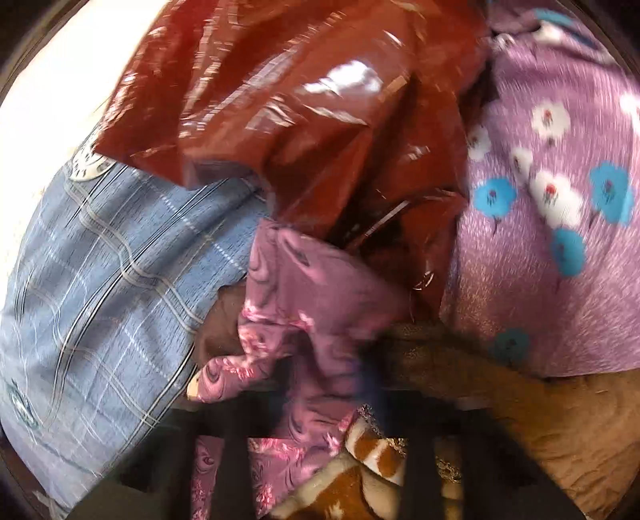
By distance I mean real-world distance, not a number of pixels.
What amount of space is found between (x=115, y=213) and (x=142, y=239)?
0.256 ft

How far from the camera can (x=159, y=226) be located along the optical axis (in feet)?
0.804

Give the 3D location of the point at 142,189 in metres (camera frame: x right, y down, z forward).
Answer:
(-0.243, -0.113, 0.253)

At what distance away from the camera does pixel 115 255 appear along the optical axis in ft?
0.761

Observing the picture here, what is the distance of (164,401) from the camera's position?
0.174 m

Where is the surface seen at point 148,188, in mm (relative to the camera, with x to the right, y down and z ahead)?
(-233, -113, 255)

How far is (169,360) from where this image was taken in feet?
0.597

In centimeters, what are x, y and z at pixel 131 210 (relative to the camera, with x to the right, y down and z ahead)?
(-25.5, -8.3, 24.7)

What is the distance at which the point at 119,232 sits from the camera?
242 mm

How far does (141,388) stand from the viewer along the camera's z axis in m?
0.167

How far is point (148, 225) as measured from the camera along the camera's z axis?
24.5cm

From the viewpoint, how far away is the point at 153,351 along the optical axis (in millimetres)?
180

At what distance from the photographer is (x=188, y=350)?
188mm
